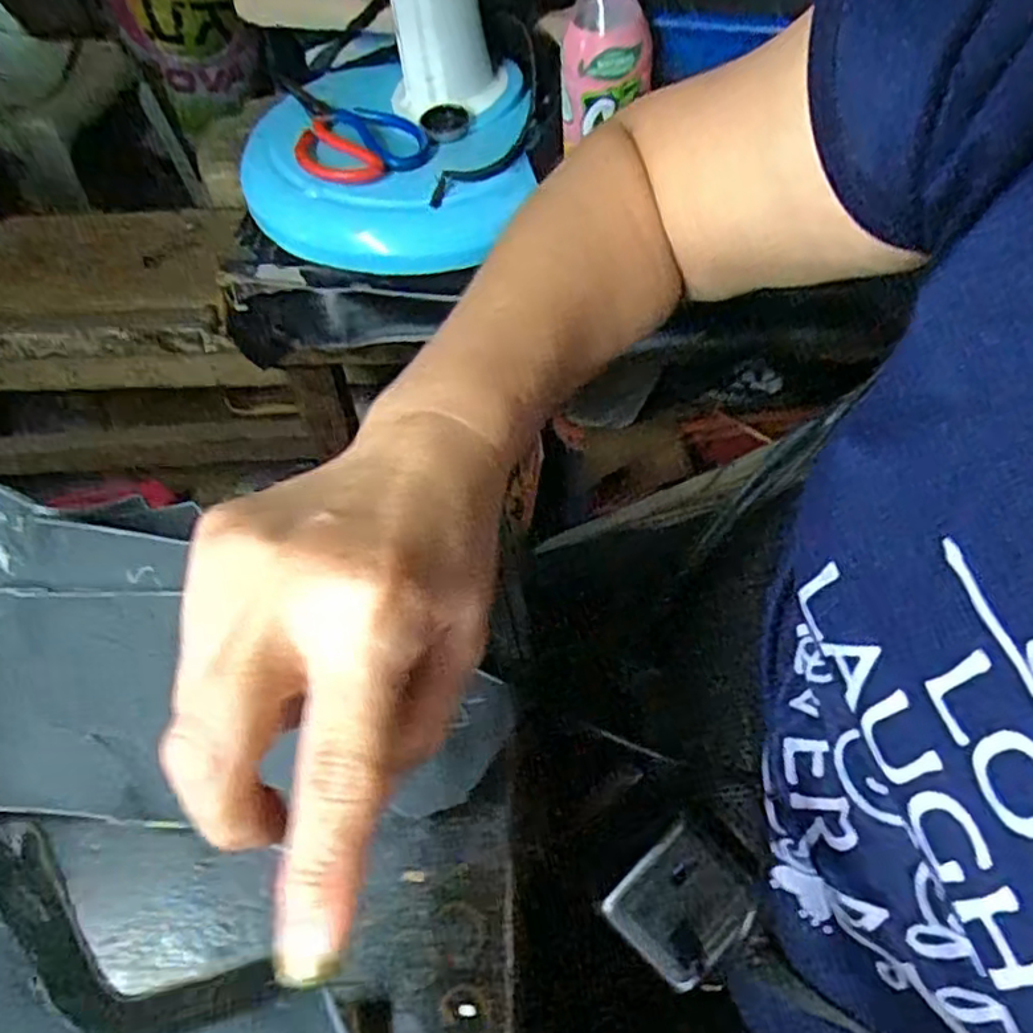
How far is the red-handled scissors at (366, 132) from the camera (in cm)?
66.1
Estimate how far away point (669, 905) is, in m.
0.292
